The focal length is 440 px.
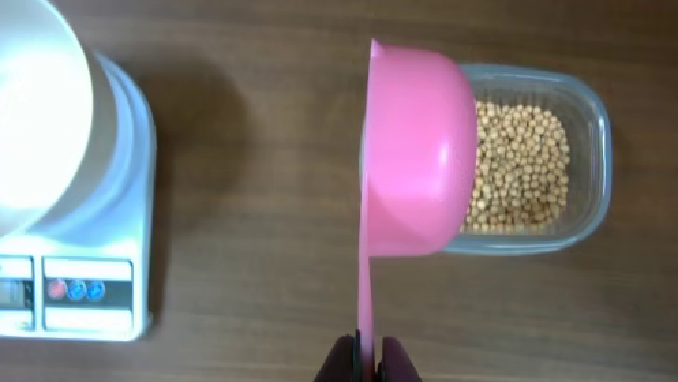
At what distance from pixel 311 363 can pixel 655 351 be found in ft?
0.894

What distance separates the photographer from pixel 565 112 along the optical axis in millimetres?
299

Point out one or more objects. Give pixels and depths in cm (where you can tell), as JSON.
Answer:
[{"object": "scale", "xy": [115, 278], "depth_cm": 33.5}, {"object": "clear container", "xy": [594, 123]}, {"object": "pink scoop", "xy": [414, 149]}, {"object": "white bowl", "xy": [6, 101], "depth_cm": 33.0}, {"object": "wooden desk", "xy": [278, 74], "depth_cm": 36.2}]

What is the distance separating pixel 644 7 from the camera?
1.159 ft

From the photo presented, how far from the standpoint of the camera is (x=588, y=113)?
11.02 inches

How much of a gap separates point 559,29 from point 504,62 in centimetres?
5.6

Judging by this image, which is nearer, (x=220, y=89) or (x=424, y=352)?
(x=424, y=352)

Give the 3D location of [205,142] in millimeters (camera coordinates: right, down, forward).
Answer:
(-106, -39, 361)

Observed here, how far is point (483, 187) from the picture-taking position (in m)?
0.301

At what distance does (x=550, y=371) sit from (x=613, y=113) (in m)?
0.214

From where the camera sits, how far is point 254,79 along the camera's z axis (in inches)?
14.29

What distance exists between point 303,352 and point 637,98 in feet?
1.115

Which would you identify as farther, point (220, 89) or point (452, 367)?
point (220, 89)

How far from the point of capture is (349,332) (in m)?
0.344

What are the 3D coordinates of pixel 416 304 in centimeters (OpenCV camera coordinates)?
(6.1, 8.9, 34.3)

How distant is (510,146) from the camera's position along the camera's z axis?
0.311 m

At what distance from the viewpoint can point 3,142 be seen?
330 mm
